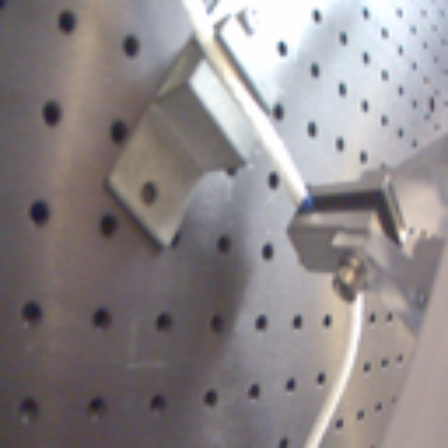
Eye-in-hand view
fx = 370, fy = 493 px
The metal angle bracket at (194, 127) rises 1.1 inches from the table.
